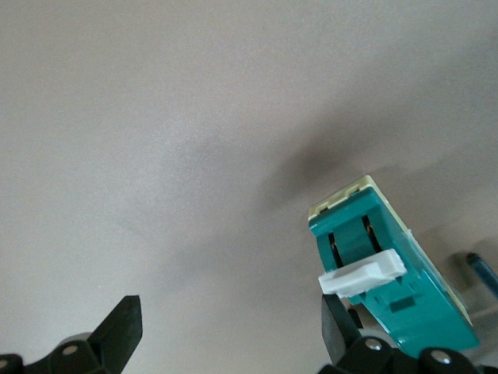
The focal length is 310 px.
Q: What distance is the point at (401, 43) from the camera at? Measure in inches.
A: approximately 6.1 inches
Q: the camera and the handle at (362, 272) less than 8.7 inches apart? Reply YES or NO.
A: YES
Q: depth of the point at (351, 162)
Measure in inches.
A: approximately 7.3 inches
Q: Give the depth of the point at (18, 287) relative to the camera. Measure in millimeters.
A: approximately 315 millimeters
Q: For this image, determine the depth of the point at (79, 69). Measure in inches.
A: approximately 8.1 inches
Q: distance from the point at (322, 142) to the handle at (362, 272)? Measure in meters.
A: approximately 0.078 meters
